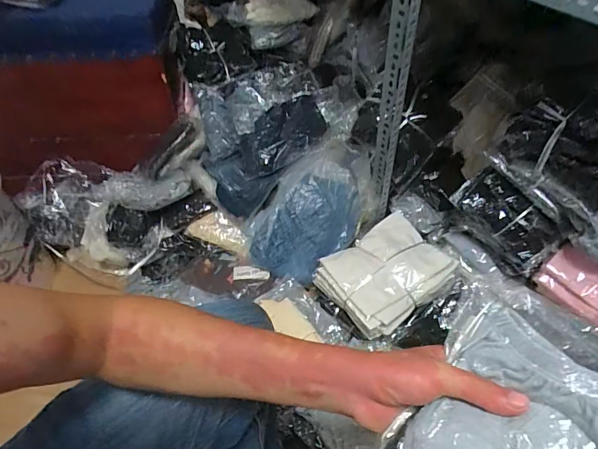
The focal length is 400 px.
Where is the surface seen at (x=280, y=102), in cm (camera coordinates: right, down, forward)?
(-4.8, -33.1, 114.6)

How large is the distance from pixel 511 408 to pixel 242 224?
85.9 cm

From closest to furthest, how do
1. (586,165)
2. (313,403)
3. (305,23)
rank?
(313,403) → (586,165) → (305,23)

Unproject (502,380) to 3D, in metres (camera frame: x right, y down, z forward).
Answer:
(0.163, 0.124, 0.306)

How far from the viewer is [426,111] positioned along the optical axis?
0.95m

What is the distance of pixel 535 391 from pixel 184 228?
0.95 m

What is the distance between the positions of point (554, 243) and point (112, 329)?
805 mm

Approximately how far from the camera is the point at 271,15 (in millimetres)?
1204

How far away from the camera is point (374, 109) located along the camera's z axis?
0.94 m

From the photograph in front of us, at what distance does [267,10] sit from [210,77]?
0.25 metres

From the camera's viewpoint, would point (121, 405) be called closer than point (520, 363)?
No

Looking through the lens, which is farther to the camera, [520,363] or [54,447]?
[54,447]

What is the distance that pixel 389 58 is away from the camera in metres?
0.82

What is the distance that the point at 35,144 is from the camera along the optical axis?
4.084 feet

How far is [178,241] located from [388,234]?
55.4 centimetres

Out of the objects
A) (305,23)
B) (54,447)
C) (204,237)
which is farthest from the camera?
(305,23)

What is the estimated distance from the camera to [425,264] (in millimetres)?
934

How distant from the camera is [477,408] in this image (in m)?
0.30

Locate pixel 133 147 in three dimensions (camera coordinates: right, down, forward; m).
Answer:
(-0.506, -0.233, 1.301)

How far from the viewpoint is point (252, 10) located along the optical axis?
1.23 metres

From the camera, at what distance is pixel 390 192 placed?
3.386 ft

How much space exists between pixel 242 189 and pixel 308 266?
10.13 inches

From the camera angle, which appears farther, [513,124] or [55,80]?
[55,80]
